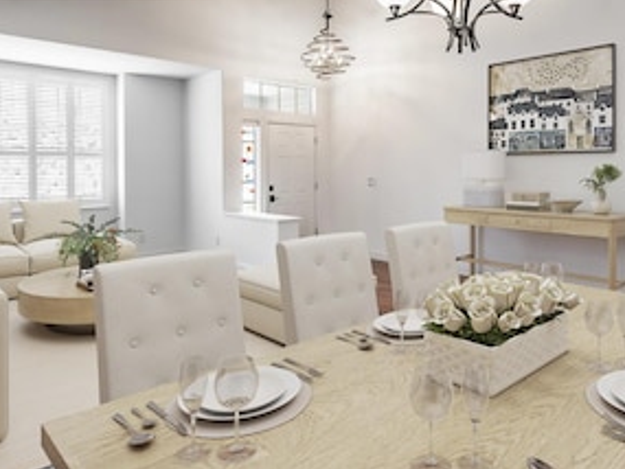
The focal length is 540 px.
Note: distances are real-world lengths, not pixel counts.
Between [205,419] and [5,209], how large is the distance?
17.2ft

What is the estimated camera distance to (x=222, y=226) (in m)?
6.35

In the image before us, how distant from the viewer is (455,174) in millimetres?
5483

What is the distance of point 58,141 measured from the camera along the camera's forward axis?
6442mm

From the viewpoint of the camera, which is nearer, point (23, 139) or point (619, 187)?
point (619, 187)

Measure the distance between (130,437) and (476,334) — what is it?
2.59ft

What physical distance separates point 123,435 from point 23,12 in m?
4.90

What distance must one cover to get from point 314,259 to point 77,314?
2.33 metres

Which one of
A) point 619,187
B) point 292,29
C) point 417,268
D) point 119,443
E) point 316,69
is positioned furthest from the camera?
point 292,29

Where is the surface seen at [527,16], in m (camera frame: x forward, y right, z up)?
(4.56, 1.96, 1.99)

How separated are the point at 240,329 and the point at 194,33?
192 inches

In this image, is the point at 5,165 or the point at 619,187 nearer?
the point at 619,187

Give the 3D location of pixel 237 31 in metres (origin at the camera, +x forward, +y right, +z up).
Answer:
(6.17, -0.83, 2.38)

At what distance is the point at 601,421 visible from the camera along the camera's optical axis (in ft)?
3.85

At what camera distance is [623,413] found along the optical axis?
3.88 ft

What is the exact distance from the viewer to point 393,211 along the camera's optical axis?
20.5ft

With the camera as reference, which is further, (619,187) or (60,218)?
(60,218)

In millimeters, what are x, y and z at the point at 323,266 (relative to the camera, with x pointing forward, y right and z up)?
(2126, 57, -107)

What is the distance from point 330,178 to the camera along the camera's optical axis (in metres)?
7.09

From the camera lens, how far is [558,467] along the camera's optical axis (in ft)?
3.35

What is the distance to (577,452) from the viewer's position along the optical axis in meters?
1.07

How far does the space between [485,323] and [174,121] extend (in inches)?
242

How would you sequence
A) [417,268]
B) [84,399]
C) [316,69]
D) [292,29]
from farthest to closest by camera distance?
[292,29] → [316,69] → [84,399] → [417,268]
